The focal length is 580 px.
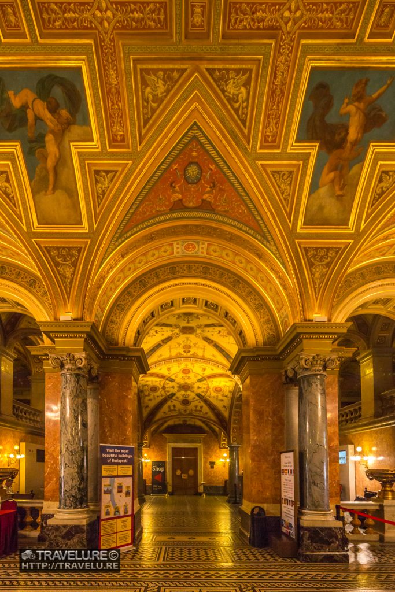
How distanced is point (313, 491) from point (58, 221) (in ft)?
24.1

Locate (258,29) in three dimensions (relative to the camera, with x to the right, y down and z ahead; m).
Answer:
(0.94, -4.12, 9.03)

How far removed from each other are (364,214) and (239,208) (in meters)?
2.54

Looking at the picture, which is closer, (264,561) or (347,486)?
(264,561)

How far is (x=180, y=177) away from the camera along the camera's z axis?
1165cm

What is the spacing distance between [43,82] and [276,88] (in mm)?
3864

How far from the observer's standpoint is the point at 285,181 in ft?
37.2

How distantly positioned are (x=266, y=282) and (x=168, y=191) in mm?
3585

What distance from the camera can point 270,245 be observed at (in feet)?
41.5

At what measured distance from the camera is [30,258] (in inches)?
496

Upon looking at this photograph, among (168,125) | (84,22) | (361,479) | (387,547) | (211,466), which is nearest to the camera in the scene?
(84,22)

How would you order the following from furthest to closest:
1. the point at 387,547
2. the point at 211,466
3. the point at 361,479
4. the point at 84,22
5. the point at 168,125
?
the point at 211,466 > the point at 361,479 > the point at 387,547 > the point at 168,125 > the point at 84,22

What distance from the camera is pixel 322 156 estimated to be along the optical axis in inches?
428

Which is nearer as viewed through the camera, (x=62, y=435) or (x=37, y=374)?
(x=62, y=435)

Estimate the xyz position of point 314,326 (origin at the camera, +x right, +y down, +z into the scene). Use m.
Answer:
(2.43, 0.64, 12.14)

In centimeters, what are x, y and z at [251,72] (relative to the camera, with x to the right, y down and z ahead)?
(89, -372, 970)

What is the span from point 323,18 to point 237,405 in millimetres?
22847

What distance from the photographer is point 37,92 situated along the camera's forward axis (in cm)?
970

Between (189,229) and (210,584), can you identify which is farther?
(189,229)

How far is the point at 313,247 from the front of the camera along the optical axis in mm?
12312

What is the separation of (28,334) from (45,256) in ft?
28.7

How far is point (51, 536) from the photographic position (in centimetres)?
1096

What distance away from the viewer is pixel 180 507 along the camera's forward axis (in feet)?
77.9
